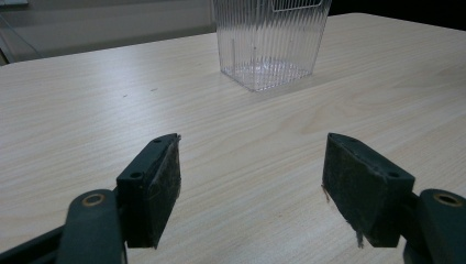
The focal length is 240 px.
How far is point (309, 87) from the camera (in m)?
0.283
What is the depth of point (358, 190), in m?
0.077
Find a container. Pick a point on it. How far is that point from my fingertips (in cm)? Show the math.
Where the fingertips would meet: at (253, 147), depth ≈ 11.4 cm
Container: at (269, 30), depth ≈ 23.6 cm
Forward = object depth - fingertip depth = 23.6 - 11.4 = 12.2 cm
Right of the fingertips ≈ 2.7 cm
Down from the fingertips ≈ -10.8 cm
Straight-line distance = √(forward² + right² + down²) = √(12.2² + 2.7² + (-10.8)²) = 16.5 cm
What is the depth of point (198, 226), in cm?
13.9
